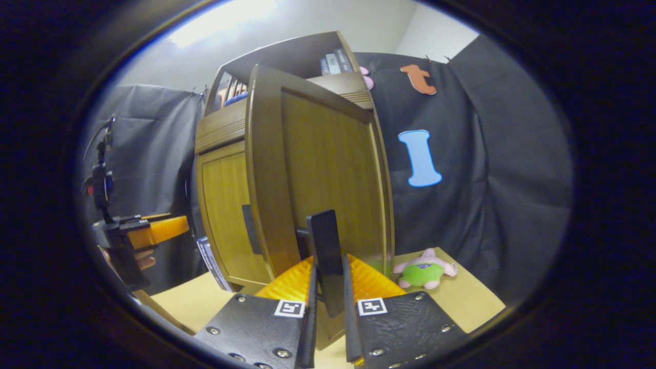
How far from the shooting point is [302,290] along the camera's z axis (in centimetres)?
8.9

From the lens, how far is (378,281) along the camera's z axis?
3.72 inches

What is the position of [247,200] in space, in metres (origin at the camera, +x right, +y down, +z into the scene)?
(-0.204, 0.035, 0.378)

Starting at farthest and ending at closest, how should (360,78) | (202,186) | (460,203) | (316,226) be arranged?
(460,203), (202,186), (360,78), (316,226)

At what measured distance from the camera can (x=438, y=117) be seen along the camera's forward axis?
64.0 centimetres

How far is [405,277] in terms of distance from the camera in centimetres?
43.1

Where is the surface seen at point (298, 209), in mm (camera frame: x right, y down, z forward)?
(-31, 25, 165)

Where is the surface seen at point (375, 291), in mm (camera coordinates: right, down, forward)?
(30, 74, 82)

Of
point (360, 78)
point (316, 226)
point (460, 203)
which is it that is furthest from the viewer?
point (460, 203)

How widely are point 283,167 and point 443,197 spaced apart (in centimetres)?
77.4

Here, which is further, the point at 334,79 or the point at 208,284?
the point at 208,284

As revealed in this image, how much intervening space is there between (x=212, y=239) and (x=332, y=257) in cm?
47.2

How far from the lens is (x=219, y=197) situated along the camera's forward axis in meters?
0.392

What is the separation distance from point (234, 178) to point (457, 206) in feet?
3.088

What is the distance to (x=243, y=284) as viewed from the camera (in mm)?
403

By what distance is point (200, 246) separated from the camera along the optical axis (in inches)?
16.67

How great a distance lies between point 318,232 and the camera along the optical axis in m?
0.130

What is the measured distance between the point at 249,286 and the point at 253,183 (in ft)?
1.625

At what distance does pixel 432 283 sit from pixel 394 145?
0.654 meters

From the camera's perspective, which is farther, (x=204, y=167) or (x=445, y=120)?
(x=445, y=120)

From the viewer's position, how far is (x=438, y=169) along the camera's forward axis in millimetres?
650

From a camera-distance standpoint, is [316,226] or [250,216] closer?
[316,226]

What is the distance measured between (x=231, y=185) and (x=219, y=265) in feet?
1.078
